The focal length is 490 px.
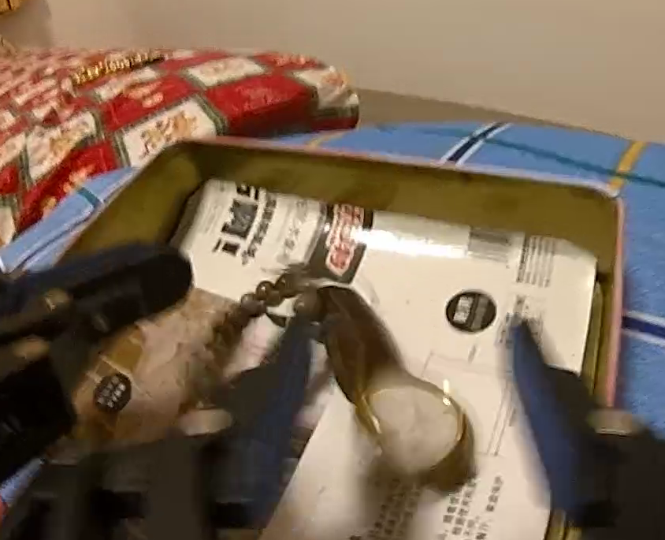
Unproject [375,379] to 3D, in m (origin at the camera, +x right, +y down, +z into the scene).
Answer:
(0.012, 0.033, 0.142)

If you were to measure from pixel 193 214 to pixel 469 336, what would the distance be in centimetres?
14.7

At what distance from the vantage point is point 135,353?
0.639ft

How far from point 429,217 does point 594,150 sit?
10.2 cm

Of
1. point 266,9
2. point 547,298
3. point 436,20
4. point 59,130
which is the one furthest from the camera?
point 266,9

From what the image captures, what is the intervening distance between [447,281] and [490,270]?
0.057 ft

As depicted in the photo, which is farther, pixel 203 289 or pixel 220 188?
pixel 220 188

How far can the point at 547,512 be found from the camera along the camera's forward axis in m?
0.116

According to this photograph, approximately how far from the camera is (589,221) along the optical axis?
15.0cm

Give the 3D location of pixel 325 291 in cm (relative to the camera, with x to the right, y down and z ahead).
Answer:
(-0.3, 0.8, 18.7)

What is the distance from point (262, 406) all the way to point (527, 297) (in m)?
0.119

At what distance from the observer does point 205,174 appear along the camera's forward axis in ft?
0.765

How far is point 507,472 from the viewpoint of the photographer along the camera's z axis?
12.9 centimetres

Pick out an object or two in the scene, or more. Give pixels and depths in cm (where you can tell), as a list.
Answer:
- white printed sheet [481, 317]: 17.0 cm
- open metal tin [607, 270]
- wristwatch [418, 427]: 12.4 cm

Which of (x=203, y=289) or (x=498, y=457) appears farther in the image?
(x=203, y=289)

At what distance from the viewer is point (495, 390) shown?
0.150 m

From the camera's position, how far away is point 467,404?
5.89 inches

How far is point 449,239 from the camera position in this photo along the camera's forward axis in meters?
0.188
